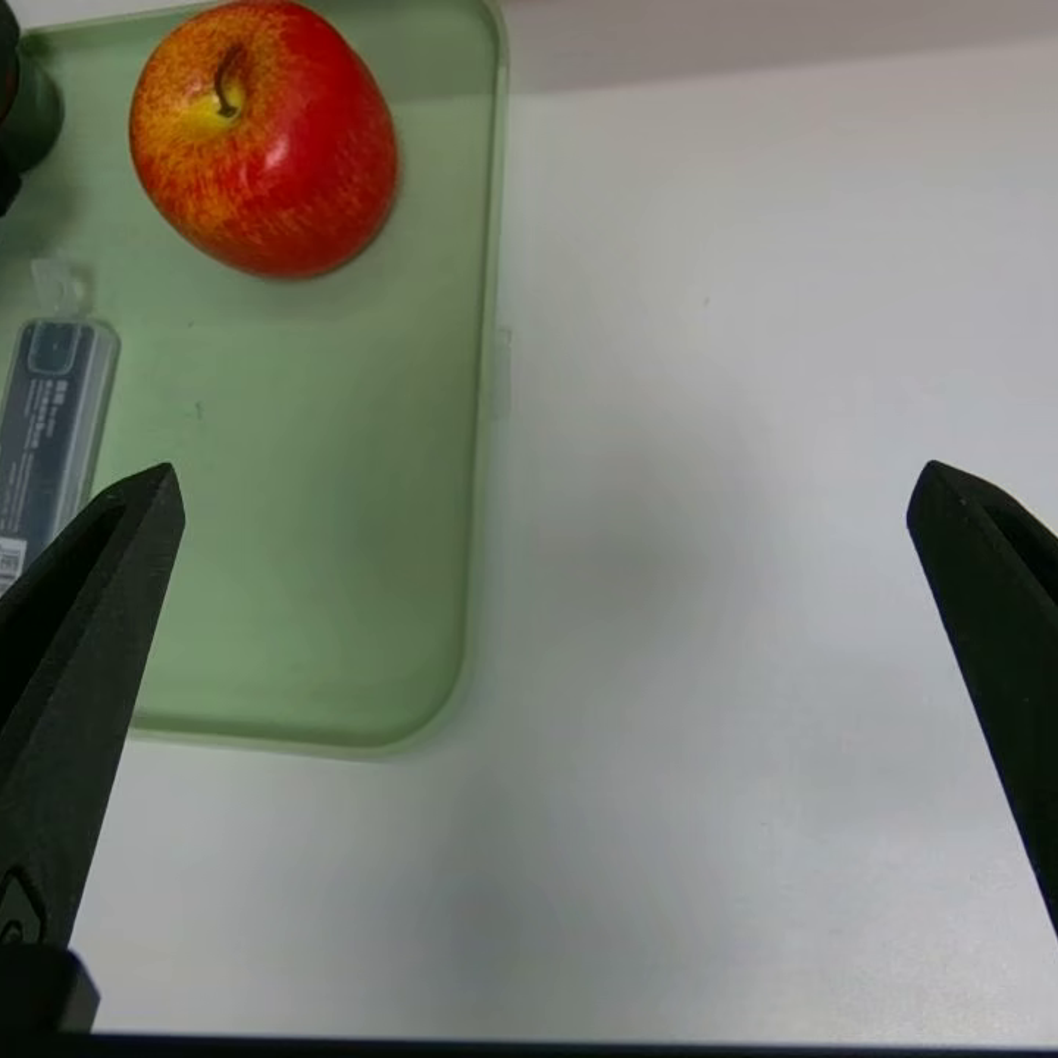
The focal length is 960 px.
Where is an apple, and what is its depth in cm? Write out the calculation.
Pixel: (259, 130)
Edges: (161, 211), (369, 73)
Span in the image = sqrt((369 - 161)^2 + (211 - 73)^2) = 250 px
True span: about 7.5 cm
Depth = focal length * true span / span in the image = 960 * 7.5 / 250 = 28.8 cm
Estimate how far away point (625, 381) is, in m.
0.303
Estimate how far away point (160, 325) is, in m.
0.351
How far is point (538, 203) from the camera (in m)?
0.322
